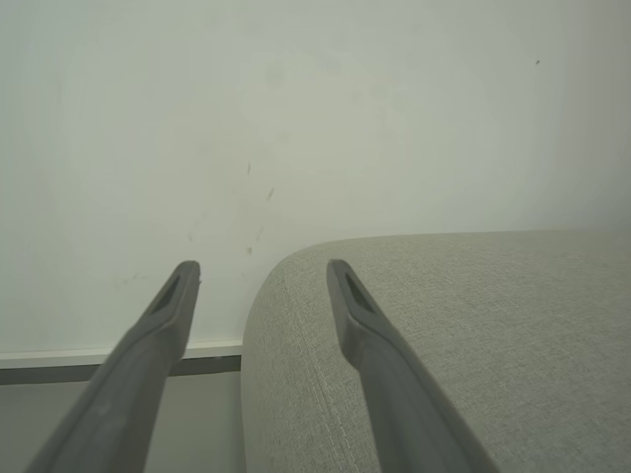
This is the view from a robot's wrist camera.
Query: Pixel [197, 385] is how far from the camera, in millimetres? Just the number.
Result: 525
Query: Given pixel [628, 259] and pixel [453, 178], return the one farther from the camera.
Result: pixel [453, 178]
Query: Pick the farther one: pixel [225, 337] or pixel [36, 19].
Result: pixel [225, 337]
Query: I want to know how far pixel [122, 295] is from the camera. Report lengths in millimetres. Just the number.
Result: 460
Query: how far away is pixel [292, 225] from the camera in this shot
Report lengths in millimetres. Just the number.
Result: 488
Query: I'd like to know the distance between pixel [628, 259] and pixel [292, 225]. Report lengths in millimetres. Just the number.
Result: 375
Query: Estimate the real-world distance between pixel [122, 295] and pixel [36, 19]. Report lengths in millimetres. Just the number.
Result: 360
